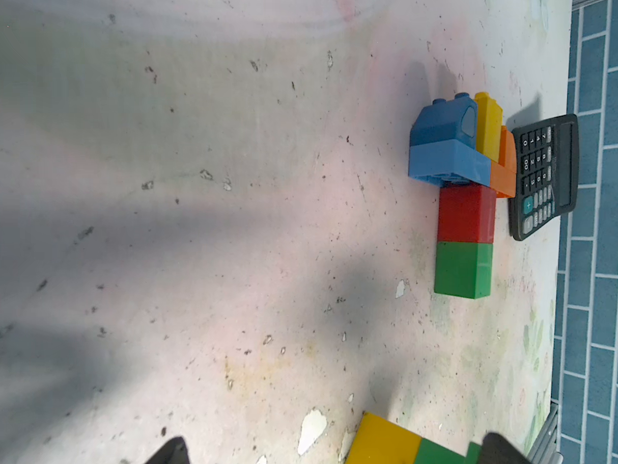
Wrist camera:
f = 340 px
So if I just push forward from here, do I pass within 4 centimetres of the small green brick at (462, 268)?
nope
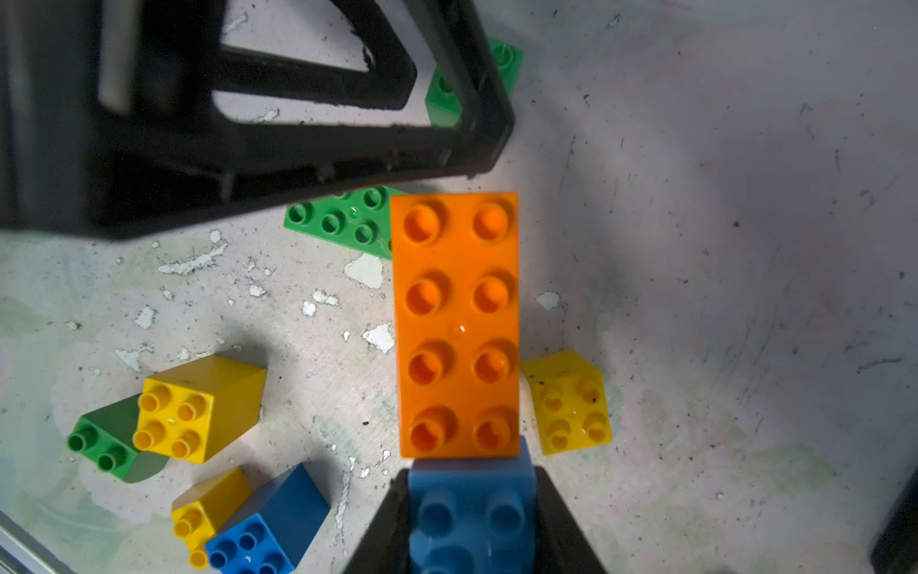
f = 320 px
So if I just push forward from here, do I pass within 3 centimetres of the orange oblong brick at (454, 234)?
nope
